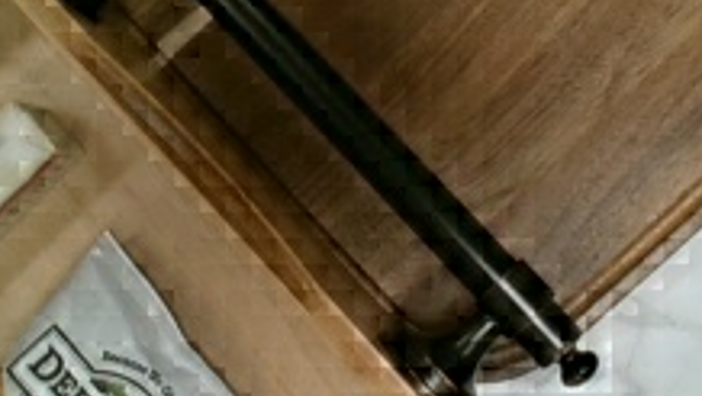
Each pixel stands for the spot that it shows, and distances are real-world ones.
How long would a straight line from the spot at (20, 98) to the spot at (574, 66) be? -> 25.2 cm
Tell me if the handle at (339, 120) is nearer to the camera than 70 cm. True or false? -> True
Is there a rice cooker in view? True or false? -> False
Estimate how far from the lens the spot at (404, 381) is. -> 35.2 cm
